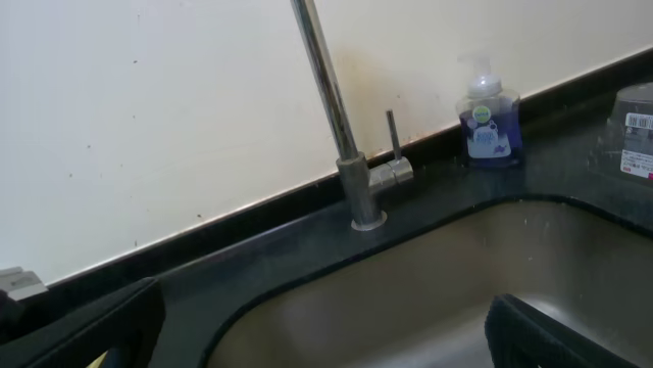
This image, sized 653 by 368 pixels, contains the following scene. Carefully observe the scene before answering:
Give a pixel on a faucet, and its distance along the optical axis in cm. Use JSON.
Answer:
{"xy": [342, 133], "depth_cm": 40.2}

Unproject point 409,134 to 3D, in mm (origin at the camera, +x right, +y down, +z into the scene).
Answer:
(137, -85, 539)

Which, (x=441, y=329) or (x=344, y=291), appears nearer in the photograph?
(x=344, y=291)

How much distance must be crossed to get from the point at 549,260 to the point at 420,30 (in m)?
0.360

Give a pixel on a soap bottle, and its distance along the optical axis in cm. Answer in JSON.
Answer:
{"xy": [488, 121], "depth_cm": 46.0}

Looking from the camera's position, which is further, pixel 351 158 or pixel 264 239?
pixel 264 239

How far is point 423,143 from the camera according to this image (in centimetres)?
53.8

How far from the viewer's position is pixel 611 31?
556 mm

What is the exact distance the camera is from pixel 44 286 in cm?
47.0

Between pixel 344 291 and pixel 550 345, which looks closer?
pixel 550 345

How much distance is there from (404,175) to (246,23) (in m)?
0.286

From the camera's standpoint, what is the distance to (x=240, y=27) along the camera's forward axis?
0.435m

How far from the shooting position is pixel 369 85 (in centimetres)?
49.9

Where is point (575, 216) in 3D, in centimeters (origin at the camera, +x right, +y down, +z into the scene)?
(28.0, 3.2, 36.9)

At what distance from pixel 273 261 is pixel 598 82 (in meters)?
0.617

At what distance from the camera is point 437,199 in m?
0.457

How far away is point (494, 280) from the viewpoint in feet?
1.514

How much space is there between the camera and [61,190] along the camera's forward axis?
0.452 m

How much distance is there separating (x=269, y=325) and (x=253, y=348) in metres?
0.030
